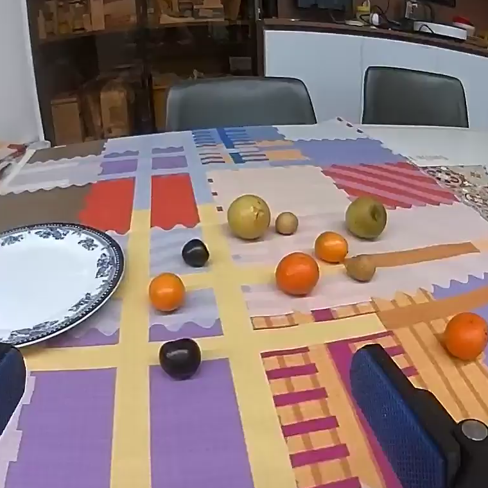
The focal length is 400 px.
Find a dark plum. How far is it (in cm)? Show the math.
Pixel: (180, 359)
Edge pixels: (159, 364), (201, 355)
Apparent size = √((201 − 159)² + (364 − 355)²) = 43 px
True size ≈ 3.0 cm
Depth = focal length × true size ÷ apparent size = 400 × 3.0 ÷ 43 = 27.9 cm
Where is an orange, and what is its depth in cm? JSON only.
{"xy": [467, 335], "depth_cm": 24.2}
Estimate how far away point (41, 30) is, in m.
1.25
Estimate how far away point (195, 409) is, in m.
0.25
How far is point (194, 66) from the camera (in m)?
1.43
